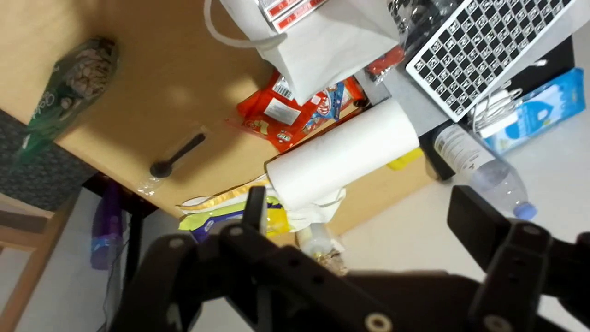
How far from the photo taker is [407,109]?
661 mm

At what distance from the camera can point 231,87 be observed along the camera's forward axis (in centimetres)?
59.4

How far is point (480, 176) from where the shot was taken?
601 mm

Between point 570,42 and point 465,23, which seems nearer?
point 465,23

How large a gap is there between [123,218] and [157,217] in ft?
0.530

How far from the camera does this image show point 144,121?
0.598m

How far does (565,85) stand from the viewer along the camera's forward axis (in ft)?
2.271

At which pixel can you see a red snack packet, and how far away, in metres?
(277, 115), 0.597 metres

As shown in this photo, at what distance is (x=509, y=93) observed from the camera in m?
0.670

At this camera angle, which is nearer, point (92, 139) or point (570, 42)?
point (92, 139)

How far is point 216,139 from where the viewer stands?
65.2cm

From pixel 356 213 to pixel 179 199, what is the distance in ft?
1.443

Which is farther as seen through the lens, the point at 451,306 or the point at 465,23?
the point at 465,23

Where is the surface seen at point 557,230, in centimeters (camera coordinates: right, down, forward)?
(49.7, 12.1, 64.6)

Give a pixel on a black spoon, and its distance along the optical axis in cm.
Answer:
(178, 157), 65.9 cm

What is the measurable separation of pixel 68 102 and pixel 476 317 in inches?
19.22

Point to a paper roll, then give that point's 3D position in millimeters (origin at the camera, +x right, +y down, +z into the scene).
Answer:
[346,152], at (92, -27, 633)

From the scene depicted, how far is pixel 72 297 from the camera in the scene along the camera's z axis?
1.095m

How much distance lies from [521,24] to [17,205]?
1362 mm

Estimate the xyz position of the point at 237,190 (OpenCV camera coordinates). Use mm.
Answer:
(-128, 51, 722)
